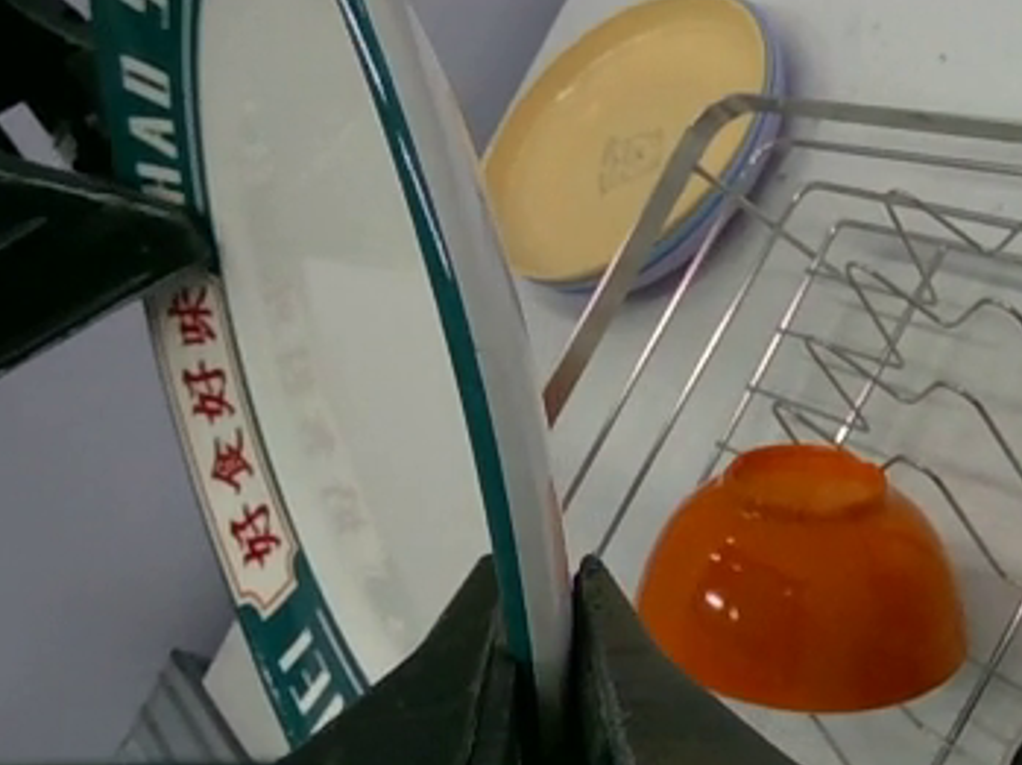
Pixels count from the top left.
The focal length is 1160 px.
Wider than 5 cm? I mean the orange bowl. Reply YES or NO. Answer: YES
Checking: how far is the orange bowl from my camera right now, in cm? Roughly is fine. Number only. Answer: 36
